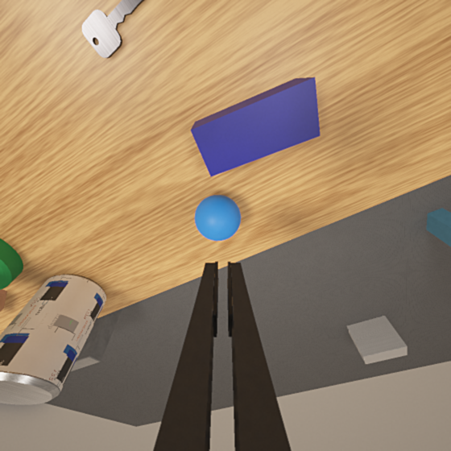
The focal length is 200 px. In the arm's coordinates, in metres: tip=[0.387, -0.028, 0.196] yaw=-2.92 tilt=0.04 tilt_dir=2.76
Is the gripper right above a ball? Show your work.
Ball: pixel (217, 217)
Going straight down, the gripper lands at: (219, 185)
Gap right in the image ≈ -0.001 m
Gap up in the image ≈ -0.010 m
Image right, in the arm's axes = (cos(yaw), sin(yaw)) = (cos(-2.92), sin(-2.92)) = (-0.976, -0.220)
Image up, in the arm's axes = (-sin(yaw), cos(yaw)) = (0.220, -0.976)
Move = gap right × image right + gap up × image up = -0.001 × (-0.976, -0.220) + (-0.010) × (0.220, -0.976) = (-0.001, 0.010) m
New position = tip + move = (0.387, -0.028) + (-0.001, 0.010) = (0.386, -0.018) m
Distance to move = √((-0.001)² + 0.010²) = 0.010 m
Lined up (within 0.02 m)? 0.010 < 0.02, so yes
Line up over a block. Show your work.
Block: pixel (258, 126)
Going straight down, the gripper lands at: (219, 185)
Gap right in the image ≈ 0.026 m
Gap up in the image ≈ 0.058 m
Image right, in the arm's axes = (cos(yaw), sin(yaw)) = (cos(-2.92), sin(-2.92)) = (-0.976, -0.220)
Image up, in the arm's axes = (-sin(yaw), cos(yaw)) = (0.220, -0.976)
Move = gap right × image right + gap up × image up = 0.026 × (-0.976, -0.220) + 0.058 × (0.220, -0.976) = (-0.013, -0.062) m
New position = tip + move = (0.387, -0.028) + (-0.013, -0.062) = (0.374, -0.090) m
Distance to move = √((-0.013)² + (-0.062)²) = 0.063 m
Lined up to begin with (within 0.02 m)? 0.063 ≥ 0.02, so no
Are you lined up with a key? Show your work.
Key: pixel (108, 27)
Going straight down, the gripper lands at: (219, 185)
Gap right in the image ≈ -0.067 m
Gap up in the image ≈ 0.107 m
Image right, in the arm's axes = (cos(yaw), sin(yaw)) = (cos(-2.92), sin(-2.92)) = (-0.976, -0.220)
Image up, in the arm's axes = (-sin(yaw), cos(yaw)) = (0.220, -0.976)
Move = gap right × image right + gap up × image up = -0.067 × (-0.976, -0.220) + 0.107 × (0.220, -0.976) = (0.089, -0.090) m
New position = tip + move = (0.387, -0.028) + (0.089, -0.090) = (0.476, -0.118) m
Distance to move = √(0.089² + (-0.090)²) = 0.127 m
Lined up (within 0.02 m)? 0.127 ≥ 0.02, so no
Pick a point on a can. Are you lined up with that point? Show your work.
Can: pixel (47, 338)
Going straight down, the gripper lands at: (219, 185)
Gap right in the image ≈ -0.167 m
Gap up in the image ≈ -0.121 m
Image right, in the arm's axes = (cos(yaw), sin(yaw)) = (cos(-2.92), sin(-2.92)) = (-0.976, -0.220)
Image up, in the arm's axes = (-sin(yaw), cos(yaw)) = (0.220, -0.976)
Move = gap right × image right + gap up × image up = -0.167 × (-0.976, -0.220) + (-0.121) × (0.220, -0.976) = (0.136, 0.155) m
New position = tip + move = (0.387, -0.028) + (0.136, 0.155) = (0.523, 0.127) m
Distance to move = √(0.136² + 0.155²) = 0.206 m
Lined up (within 0.02 m)? 0.206 ≥ 0.02, so no
